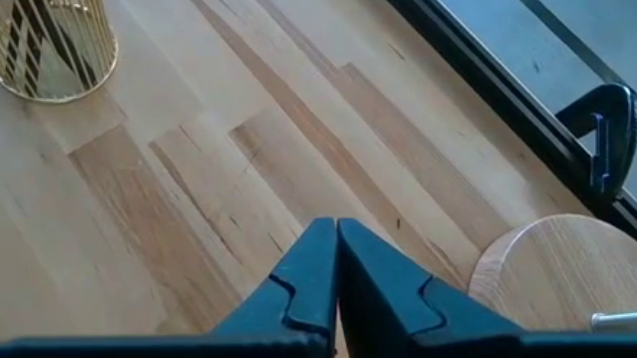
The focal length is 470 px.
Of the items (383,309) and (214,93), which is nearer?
(383,309)

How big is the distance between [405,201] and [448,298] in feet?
0.841

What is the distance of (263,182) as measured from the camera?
0.303 metres

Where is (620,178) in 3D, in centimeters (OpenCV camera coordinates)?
(20.8, -0.1, 33.0)

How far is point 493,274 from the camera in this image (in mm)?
289

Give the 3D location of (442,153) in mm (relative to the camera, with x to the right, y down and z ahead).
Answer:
(90, -19, 344)

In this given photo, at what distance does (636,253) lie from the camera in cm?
31.1

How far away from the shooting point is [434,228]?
1.050ft

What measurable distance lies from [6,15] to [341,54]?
21.9 centimetres

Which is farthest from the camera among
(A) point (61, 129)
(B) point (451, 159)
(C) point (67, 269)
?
(B) point (451, 159)

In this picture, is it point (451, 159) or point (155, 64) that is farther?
point (451, 159)

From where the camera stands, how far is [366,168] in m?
0.325

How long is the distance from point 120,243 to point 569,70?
1.623 meters

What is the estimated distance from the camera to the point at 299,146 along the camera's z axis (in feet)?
1.045

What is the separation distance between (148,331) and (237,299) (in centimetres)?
5.2

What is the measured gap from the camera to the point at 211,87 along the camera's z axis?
318 millimetres

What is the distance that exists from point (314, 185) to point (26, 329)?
182mm

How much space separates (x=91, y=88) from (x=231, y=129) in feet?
0.308

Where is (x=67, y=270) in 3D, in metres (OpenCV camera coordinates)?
(-0.140, 0.051, 0.256)

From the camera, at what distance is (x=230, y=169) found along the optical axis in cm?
30.1

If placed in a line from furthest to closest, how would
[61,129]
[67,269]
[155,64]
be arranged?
[155,64]
[61,129]
[67,269]

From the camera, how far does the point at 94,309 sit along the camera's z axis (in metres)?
0.253

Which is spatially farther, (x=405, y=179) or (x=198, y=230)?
(x=405, y=179)
